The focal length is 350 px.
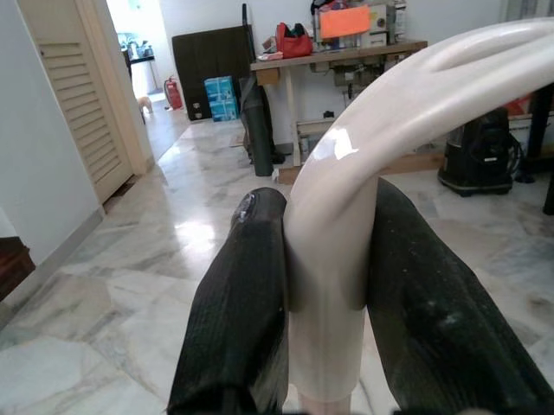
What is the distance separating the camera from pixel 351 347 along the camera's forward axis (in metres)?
0.094

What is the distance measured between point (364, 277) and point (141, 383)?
42.60 inches

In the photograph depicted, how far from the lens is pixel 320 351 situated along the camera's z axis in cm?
9.2

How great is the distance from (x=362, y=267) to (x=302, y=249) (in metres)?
0.014

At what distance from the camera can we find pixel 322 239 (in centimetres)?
6.8

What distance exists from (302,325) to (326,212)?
36 mm

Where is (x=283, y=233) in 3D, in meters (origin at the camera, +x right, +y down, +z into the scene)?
(0.001, 0.007, 0.073)

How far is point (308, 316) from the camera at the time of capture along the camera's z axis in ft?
0.273

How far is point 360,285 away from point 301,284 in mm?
13

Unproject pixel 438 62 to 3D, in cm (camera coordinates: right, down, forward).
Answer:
(3.0, -2.6, 6.6)

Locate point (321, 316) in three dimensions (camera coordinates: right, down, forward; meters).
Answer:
(0.010, 0.027, 0.082)

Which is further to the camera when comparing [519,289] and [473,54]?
[519,289]

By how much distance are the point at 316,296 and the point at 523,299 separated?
49.33 inches

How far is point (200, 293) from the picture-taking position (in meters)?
0.063

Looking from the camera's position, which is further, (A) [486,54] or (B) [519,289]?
(B) [519,289]

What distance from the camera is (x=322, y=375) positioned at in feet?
0.323

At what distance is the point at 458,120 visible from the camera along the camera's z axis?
0.203ft

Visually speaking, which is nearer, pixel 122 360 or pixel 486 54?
pixel 486 54

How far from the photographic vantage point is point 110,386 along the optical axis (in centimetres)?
96.4

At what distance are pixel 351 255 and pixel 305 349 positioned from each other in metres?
0.037

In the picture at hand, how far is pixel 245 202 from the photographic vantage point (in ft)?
0.287
